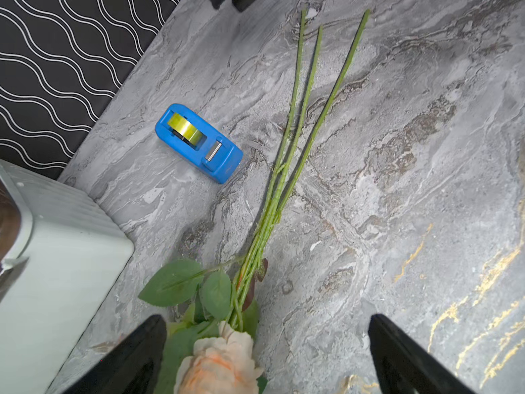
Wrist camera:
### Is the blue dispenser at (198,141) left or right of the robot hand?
Looks like left.

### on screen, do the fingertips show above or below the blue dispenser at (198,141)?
In the image, the fingertips are below the blue dispenser at (198,141).

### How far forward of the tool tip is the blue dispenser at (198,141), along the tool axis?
The blue dispenser at (198,141) is 212 mm ahead.

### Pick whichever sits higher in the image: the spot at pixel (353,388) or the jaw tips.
The jaw tips are higher in the image.

